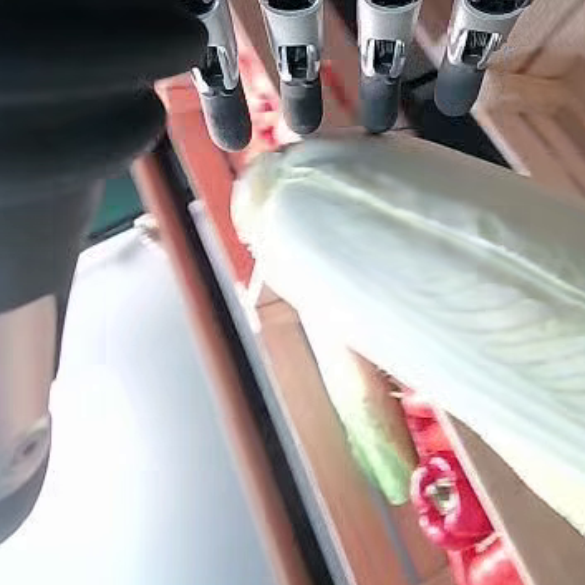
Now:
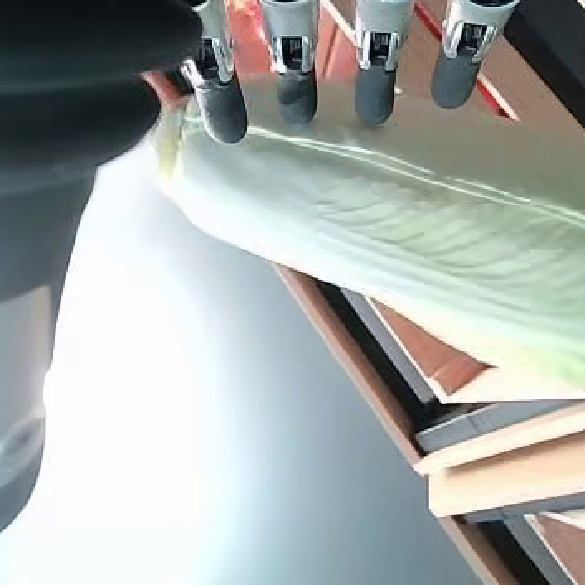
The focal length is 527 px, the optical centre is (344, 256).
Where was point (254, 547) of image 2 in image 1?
out of view
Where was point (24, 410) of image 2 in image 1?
on the gripper
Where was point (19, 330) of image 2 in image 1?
on the gripper
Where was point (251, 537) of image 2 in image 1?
out of view
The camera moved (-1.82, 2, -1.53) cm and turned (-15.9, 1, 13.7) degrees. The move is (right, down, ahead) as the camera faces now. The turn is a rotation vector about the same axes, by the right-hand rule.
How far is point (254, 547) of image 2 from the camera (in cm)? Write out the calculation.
Match in image 1: out of view, so can't triangulate
Depth by eye ≈ 90.3 cm
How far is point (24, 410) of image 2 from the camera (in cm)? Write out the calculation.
Match in image 1: it moves with the camera, so can't triangulate
Depth by eye ≈ 7.3 cm
